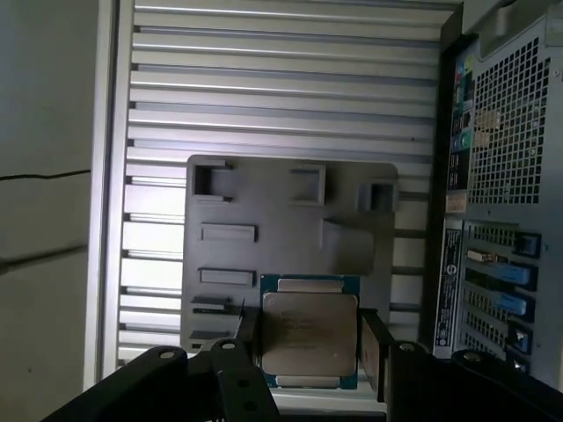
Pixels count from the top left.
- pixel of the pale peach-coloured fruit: Pale peach-coloured fruit not visible
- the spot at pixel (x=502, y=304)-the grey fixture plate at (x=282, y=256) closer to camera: The spot at pixel (x=502, y=304)
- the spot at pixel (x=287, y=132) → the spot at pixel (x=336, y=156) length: 0.058 m
